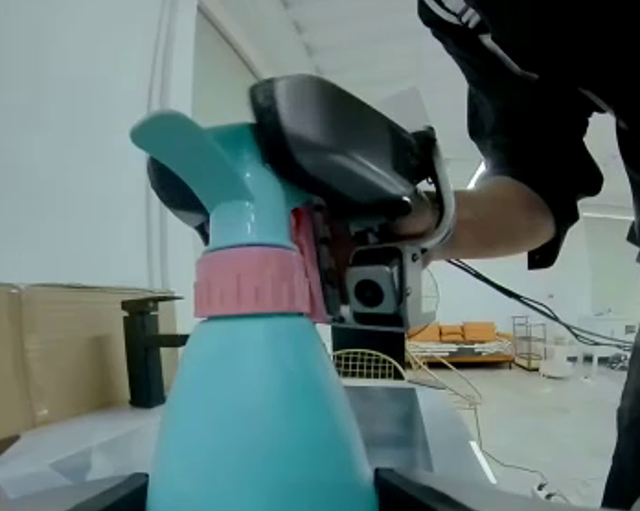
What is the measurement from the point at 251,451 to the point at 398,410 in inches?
18.49

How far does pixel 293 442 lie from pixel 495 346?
4.974 m

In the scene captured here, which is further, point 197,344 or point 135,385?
point 135,385

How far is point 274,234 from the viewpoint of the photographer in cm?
8.6

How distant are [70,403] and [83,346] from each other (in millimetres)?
93

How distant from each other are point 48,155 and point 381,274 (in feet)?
1.797

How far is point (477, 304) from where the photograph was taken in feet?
14.776

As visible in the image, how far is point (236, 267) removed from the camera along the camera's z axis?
7.7 centimetres

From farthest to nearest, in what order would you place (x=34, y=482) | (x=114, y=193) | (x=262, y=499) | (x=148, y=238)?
(x=148, y=238), (x=114, y=193), (x=34, y=482), (x=262, y=499)

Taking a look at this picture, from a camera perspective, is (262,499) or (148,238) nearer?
(262,499)

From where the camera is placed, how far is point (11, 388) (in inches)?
7.61

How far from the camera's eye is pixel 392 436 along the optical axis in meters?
0.427

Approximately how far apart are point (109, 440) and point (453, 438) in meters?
0.389

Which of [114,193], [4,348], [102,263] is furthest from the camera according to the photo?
[114,193]

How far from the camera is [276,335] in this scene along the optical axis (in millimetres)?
74

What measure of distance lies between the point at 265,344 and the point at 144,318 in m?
0.376

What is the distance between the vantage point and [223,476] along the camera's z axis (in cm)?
5.1

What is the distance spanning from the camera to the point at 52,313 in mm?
285

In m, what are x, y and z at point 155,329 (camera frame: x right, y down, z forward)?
(-0.250, 0.104, 0.365)

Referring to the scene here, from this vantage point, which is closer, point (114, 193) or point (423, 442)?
point (423, 442)

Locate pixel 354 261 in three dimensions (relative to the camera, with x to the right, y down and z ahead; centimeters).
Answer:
(2.0, 0.4, 16.8)

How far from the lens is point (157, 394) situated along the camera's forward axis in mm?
336

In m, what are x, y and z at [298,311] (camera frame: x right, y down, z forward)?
(-0.006, 0.016, 0.082)
